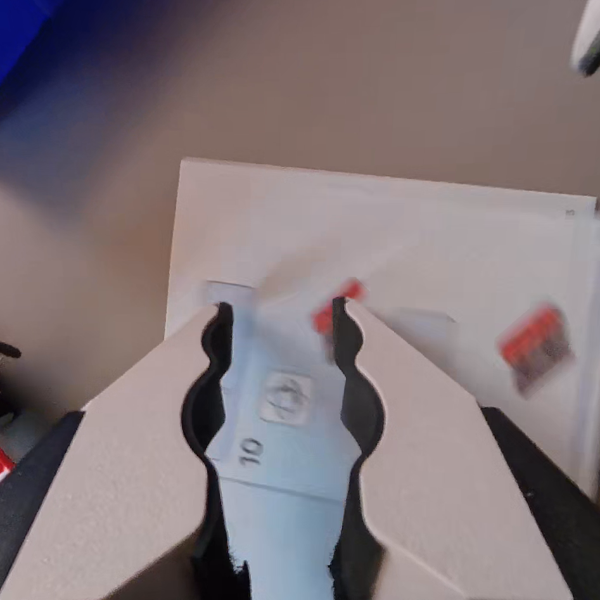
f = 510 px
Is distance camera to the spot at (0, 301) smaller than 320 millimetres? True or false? true
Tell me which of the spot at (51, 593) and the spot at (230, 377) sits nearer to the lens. the spot at (51, 593)
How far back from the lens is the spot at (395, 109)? around 164 millimetres
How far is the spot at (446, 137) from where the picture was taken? around 163 millimetres
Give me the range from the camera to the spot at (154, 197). around 167 millimetres
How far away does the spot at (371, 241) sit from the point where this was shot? around 162 millimetres
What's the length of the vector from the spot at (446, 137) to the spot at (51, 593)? around 154 millimetres
